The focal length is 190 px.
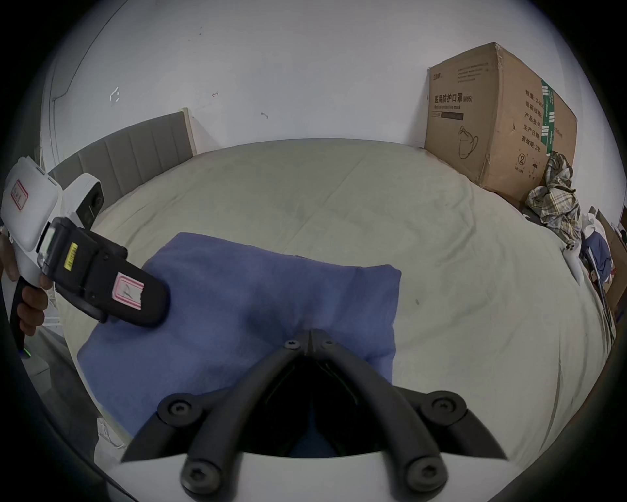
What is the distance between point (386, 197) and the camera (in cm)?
28.6

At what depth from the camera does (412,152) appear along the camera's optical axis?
2.155 feet

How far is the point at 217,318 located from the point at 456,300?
209mm

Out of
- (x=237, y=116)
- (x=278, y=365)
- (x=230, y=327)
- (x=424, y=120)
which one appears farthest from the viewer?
(x=237, y=116)

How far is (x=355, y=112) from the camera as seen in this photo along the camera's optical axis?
2.628ft

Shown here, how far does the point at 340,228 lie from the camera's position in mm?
223

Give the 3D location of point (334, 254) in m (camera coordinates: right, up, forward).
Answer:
(0.022, -0.003, 0.190)

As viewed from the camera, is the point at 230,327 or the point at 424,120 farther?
the point at 424,120

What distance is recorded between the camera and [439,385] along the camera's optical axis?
8.6cm

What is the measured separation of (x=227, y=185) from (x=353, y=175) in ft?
0.917

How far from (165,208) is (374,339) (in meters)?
0.459

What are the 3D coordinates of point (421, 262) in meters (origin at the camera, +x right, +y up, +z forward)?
(0.114, -0.011, 0.175)

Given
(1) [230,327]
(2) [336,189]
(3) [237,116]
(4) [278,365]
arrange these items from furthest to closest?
(3) [237,116] > (2) [336,189] > (1) [230,327] > (4) [278,365]

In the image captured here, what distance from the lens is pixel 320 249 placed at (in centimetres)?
19.6

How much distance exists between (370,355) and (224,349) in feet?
0.335

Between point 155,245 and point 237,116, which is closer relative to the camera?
point 155,245

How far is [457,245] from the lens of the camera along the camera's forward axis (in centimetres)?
19.2

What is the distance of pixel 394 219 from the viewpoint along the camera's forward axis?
237 mm

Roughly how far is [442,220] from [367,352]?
23.1 cm

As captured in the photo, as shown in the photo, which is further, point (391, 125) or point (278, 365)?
point (391, 125)

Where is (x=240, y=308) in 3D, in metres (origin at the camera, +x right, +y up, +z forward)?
(-0.058, -0.045, 0.135)

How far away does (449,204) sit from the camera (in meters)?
0.274

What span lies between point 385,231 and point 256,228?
16.3 cm
